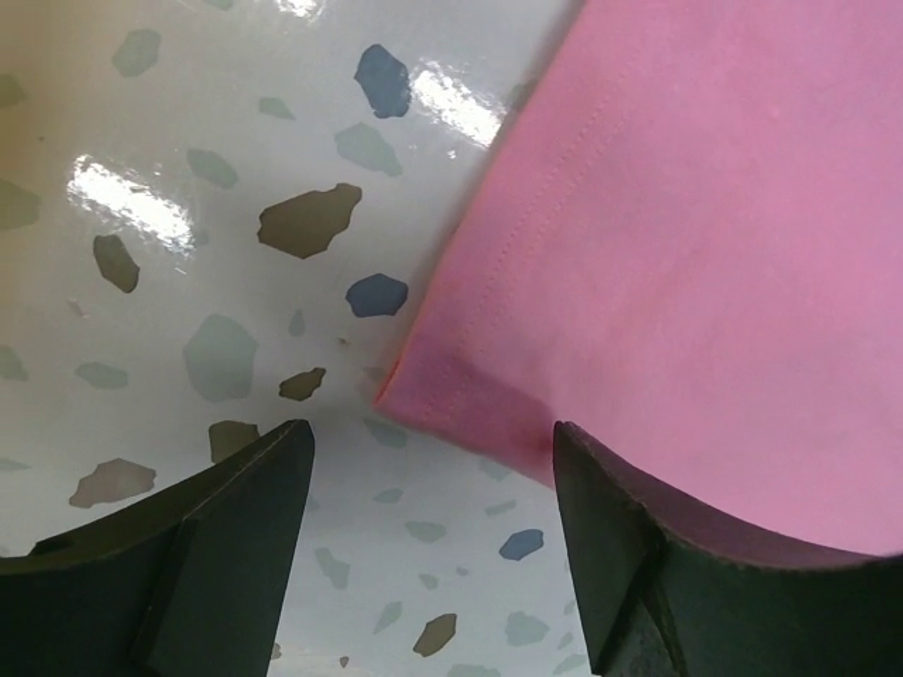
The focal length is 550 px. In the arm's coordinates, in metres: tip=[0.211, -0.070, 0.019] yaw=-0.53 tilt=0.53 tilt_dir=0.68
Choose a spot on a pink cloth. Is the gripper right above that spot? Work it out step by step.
Pink cloth: at (669, 275)
Where the gripper would land: (423, 413)
Error right in the picture ≈ 0.073 m
Error up in the picture ≈ 0.037 m
Picture right, in the arm's axes = (cos(yaw), sin(yaw)) = (cos(-0.53), sin(-0.53)) = (0.863, -0.506)
Picture up, in the arm's axes = (-sin(yaw), cos(yaw)) = (0.506, 0.863)
Move = error right * picture right + error up * picture up = 0.073 * (0.863, -0.506) + 0.037 * (0.506, 0.863) = (0.082, -0.005) m
Target = tip + move = (0.211, -0.070) + (0.082, -0.005) = (0.293, -0.075) m
Length of the move = sqrt(0.082^2 + (-0.005)^2) = 0.082 m
Lined up (within 0.02 m)? 0.082 >= 0.02, so no
